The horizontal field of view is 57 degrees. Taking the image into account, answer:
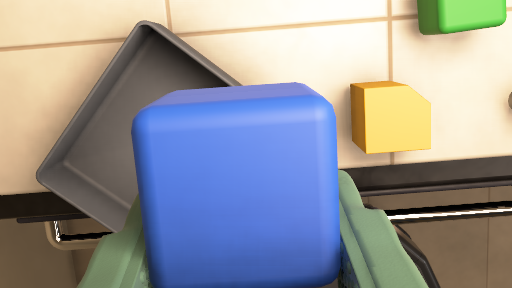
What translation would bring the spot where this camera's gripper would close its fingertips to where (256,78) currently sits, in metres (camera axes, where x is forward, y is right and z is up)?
(0.231, 0.004, 0.076)

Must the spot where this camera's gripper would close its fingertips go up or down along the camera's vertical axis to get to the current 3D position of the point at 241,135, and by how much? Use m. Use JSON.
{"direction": "up", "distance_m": 0.023}

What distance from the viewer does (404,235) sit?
118.9cm

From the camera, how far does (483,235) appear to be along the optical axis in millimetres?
1388

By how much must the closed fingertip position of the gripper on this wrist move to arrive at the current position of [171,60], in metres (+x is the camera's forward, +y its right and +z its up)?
(0.224, -0.066, 0.090)

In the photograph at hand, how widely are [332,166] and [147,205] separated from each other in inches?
1.78

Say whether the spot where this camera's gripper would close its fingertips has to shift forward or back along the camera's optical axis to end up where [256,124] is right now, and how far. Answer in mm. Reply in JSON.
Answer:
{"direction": "back", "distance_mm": 54}

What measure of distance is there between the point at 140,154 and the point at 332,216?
4.8cm

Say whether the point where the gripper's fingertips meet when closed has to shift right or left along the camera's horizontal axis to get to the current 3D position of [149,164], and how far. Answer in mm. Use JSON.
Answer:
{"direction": "left", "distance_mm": 21}

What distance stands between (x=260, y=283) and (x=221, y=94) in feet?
0.165

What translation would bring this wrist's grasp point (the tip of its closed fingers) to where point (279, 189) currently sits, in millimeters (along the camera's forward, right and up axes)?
(-51, 9, 10)

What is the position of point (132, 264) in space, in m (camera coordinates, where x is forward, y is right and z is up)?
(0.117, -0.031, -0.030)

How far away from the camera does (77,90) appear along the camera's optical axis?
39.4 centimetres

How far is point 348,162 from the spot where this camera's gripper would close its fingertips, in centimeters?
26.1

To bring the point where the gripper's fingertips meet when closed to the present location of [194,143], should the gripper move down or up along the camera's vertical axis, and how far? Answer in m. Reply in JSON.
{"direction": "up", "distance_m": 0.021}

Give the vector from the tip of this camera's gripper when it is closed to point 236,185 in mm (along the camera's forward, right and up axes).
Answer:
(-51, -1, 11)

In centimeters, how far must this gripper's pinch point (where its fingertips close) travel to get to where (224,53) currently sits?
24.7

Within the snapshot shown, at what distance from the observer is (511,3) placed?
15.09 inches

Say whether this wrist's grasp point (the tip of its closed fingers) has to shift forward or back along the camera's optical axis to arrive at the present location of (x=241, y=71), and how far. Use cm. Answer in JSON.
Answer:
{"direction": "forward", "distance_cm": 23.0}

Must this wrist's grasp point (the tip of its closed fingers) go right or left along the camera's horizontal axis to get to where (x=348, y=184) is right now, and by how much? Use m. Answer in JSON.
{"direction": "right", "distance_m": 0.032}
